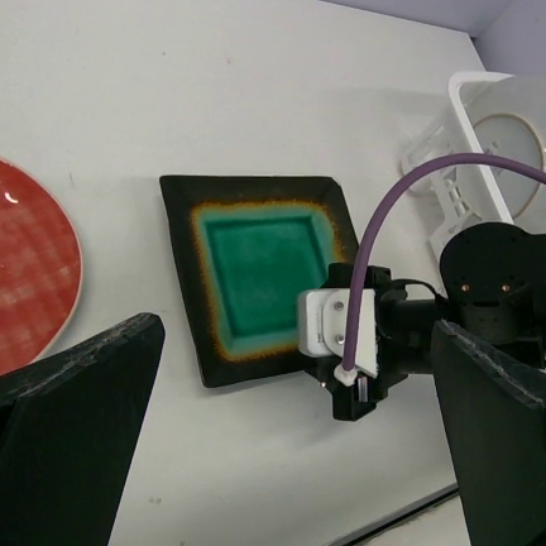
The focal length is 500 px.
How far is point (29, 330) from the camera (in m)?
0.384
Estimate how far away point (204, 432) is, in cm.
43.2
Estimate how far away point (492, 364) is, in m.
0.103
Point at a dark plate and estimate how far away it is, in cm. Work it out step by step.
Pixel: (255, 242)
Opposite edges: (251, 178), (290, 372)
Apparent span = sqrt((290 - 251)^2 + (372 - 178)^2) = 198 px
True span ≈ 20.3 cm
Depth = focal length * true span / apparent span = 500 * 20.3 / 198 = 51.3 cm
